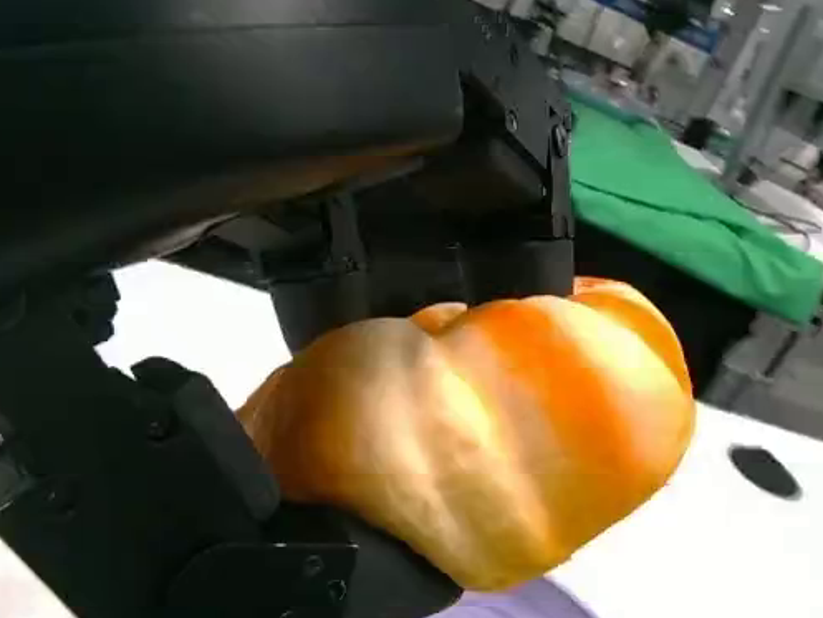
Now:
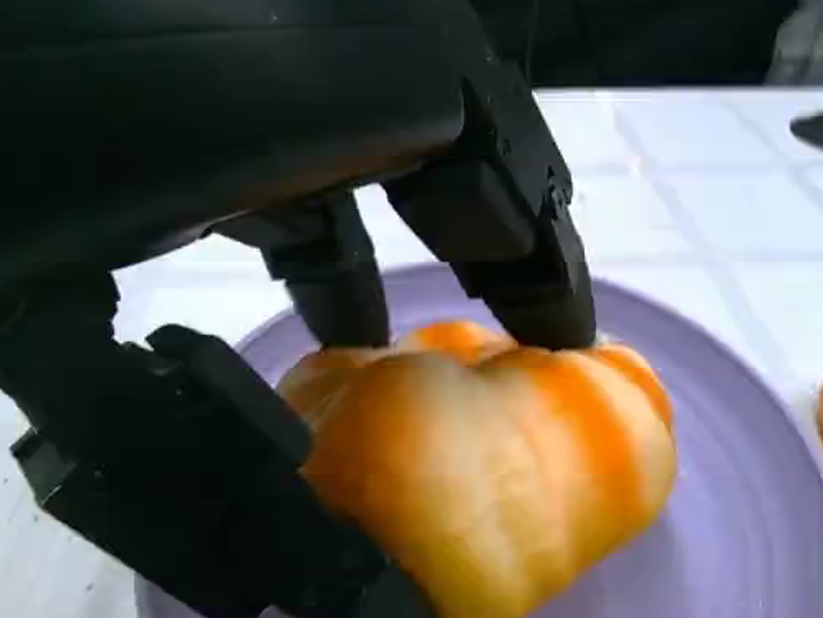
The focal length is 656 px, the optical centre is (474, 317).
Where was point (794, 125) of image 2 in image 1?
[731, 452]
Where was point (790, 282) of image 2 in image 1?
[709, 615]
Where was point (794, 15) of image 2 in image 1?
[743, 339]
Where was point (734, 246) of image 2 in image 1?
[666, 562]
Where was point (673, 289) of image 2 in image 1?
[607, 594]
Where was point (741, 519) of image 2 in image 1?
out of view
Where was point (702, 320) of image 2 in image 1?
out of view
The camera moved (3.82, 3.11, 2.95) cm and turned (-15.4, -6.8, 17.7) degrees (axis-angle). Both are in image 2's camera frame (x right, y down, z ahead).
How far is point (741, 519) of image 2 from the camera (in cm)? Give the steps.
In image 1: out of view, so can't triangulate
Depth ≈ 20.1 cm
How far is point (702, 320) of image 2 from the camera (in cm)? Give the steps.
In image 1: out of view, so can't triangulate
Depth ≈ 28.7 cm
